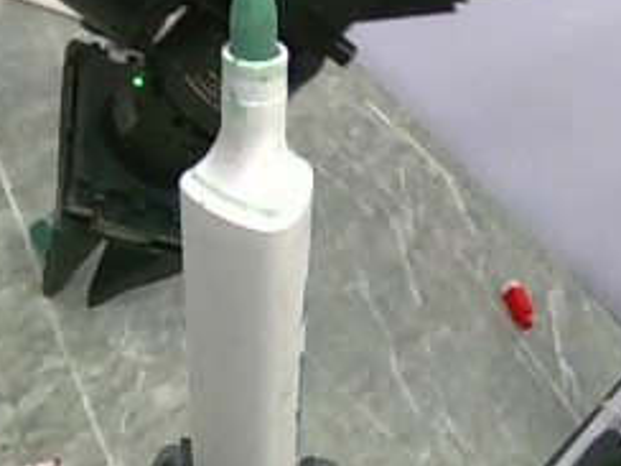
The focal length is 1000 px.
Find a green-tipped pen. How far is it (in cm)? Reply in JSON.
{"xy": [250, 314], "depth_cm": 9.9}
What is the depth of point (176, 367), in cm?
55.0
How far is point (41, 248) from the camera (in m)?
0.553
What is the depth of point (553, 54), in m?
0.828
